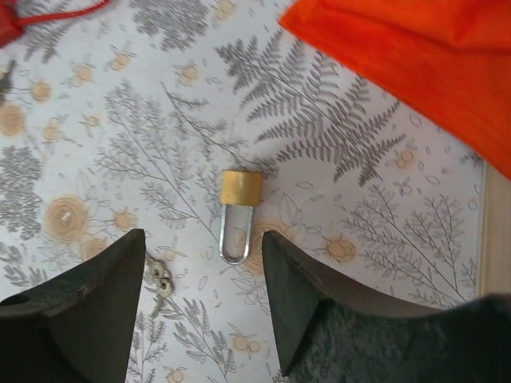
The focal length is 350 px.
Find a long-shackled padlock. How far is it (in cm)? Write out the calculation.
Position in the image: (243, 183)
Endpoints: (234, 264), (242, 171)
Size in the image = sqrt((242 - 234)**2 + (264 - 171)**2) = 93 px
True size ~ 7.4 cm
Depth = focal length * true size / size in the image = 350 * 7.4 / 93 = 27.8 cm
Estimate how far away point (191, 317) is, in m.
0.279
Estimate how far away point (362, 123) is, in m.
0.257
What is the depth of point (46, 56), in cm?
30.5
